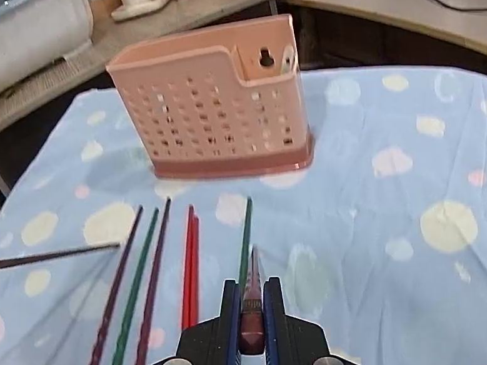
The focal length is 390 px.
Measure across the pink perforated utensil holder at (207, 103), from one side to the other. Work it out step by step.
Actual size ≈ 16.1 cm
Opposite edges: (196, 30), (222, 176)
Size in pixels = sqrt((222 - 196)^2 + (176 - 30)^2) = 148 px
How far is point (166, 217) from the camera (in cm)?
39.1
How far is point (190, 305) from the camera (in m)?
0.304
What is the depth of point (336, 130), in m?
0.426
